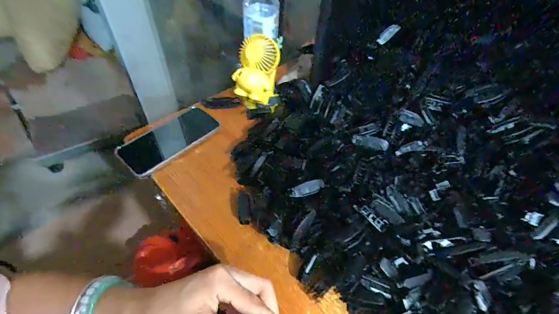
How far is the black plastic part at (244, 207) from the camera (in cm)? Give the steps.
Edge pixels: (243, 189), (244, 224)
Physical span ≈ 5.2 cm
Span in pixels = √((244 - 243)² + (224 - 189)²) = 35 px
Focal length ≈ 280 px
Depth = focal length · physical span / span in pixels = 280 · 5.2 / 35 = 41.6 cm
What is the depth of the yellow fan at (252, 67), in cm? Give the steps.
Edge pixels: (258, 33), (253, 110)
Physical span ≈ 13.9 cm
Span in pixels = √((258 - 253)² + (110 - 33)²) = 77 px
Depth = focal length · physical span / span in pixels = 280 · 13.9 / 77 = 50.5 cm
